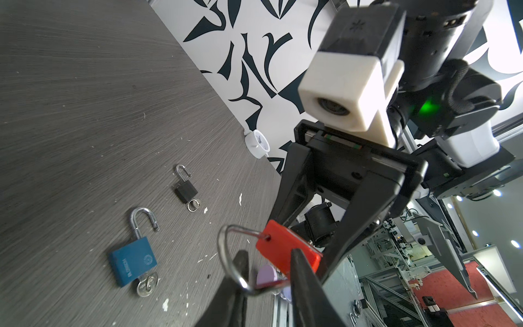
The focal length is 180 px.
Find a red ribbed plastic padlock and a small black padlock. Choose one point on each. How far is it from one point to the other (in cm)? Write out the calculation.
Red ribbed plastic padlock: at (274, 247), depth ≈ 11.8 cm
Small black padlock: at (186, 191), depth ≈ 30.1 cm
Difference in the image plane ≈ 13.9 cm
Depth difference = 30.1 − 11.8 = 18.3 cm
Straight-line distance = √(difference in the image plane² + depth difference²) = √(13.9² + 18.3²) = 23.0 cm
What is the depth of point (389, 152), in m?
0.129
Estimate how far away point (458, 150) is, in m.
0.283
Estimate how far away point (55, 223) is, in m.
0.174
